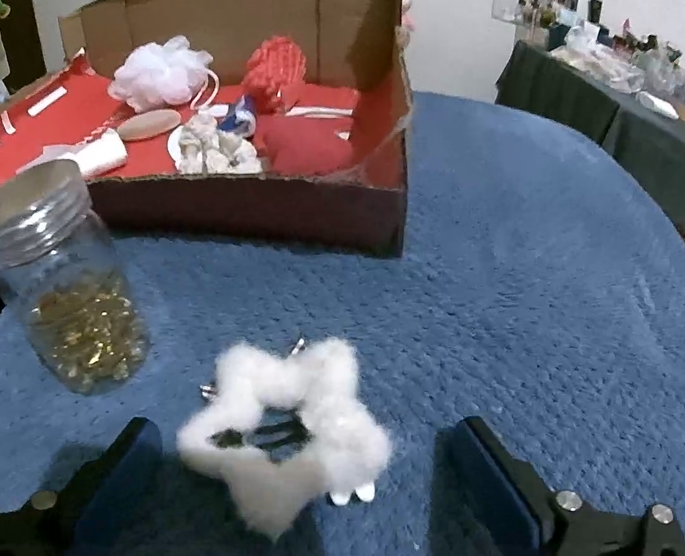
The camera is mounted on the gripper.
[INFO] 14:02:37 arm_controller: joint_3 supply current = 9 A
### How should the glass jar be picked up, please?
Grip it gently but firmly around its body and keep it upright so nothing spills.

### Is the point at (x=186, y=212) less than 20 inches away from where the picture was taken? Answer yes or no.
yes

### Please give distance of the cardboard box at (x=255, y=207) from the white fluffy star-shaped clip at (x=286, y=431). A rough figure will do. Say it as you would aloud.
four inches

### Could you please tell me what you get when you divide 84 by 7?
Dividing 84 by 7 gives 12.

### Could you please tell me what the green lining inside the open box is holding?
The lining is red, holding assorted small items.

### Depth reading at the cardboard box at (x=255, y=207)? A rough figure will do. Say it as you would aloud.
six inches

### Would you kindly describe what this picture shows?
Two dark gripper fingers reach over a blue fabric-covered table toward a fluffy white star-shaped item, with a jar of gold-coloured pieces and an open box of small items nearby.

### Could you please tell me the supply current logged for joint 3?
9 A

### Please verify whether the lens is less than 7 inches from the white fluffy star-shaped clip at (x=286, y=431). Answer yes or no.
yes

